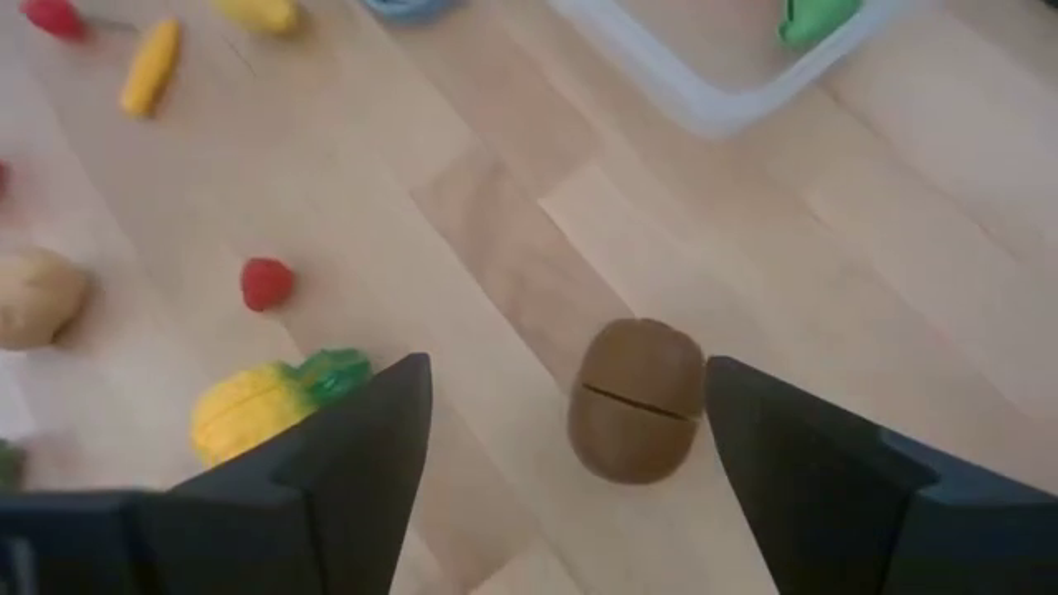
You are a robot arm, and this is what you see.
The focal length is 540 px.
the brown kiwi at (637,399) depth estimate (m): 0.193
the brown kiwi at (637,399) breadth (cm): 4.7
